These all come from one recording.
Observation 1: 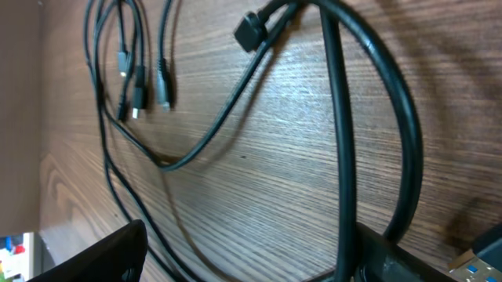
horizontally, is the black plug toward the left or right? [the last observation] left
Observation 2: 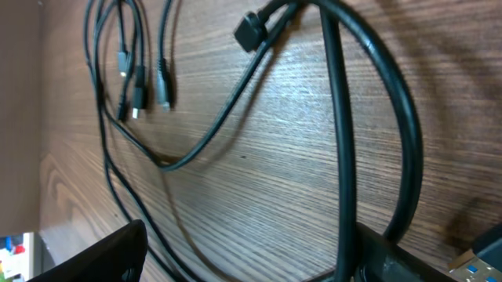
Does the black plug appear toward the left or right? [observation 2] left
